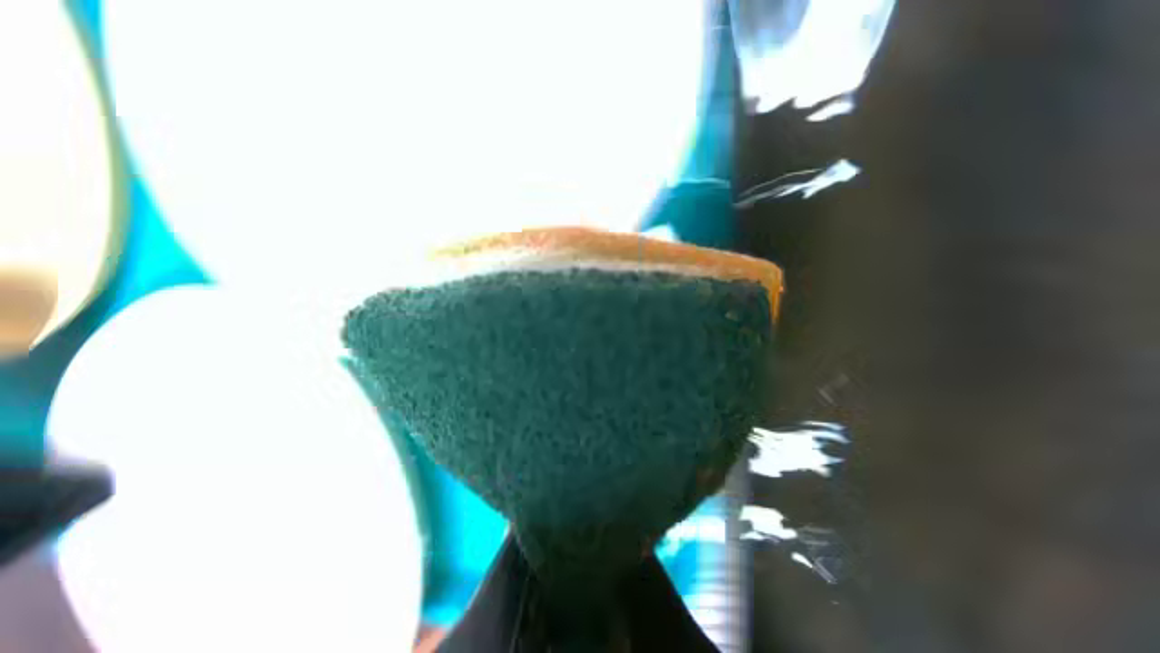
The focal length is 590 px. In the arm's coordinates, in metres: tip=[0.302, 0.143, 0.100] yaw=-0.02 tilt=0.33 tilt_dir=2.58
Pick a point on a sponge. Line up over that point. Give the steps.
Sponge: pixel (566, 361)
Spot straight below the gripper: (665, 351)
Offset right in the picture: about 0.005 m (measured in the arm's xy plane; from this camera angle, the point appears left of the landing spot)
Offset up in the picture: about 0.037 m
Picture right, in the arm's axes = (cos(yaw), sin(yaw)) = (cos(-0.02), sin(-0.02)) = (1.000, -0.020)
Picture up, in the arm's axes = (-sin(yaw), cos(yaw)) = (0.020, 1.000)
Move = offset right * picture right + offset up * picture up = 0.005 * (1.000, -0.020) + 0.037 * (0.020, 1.000) = (0.006, 0.037) m
Goal = tip + move = (0.302, 0.143) + (0.006, 0.037) = (0.308, 0.180) m
Distance to move = sqrt(0.006^2 + 0.037^2) = 0.037 m
Lined up before moving (within 0.02 m)? 0.037 >= 0.02, so no
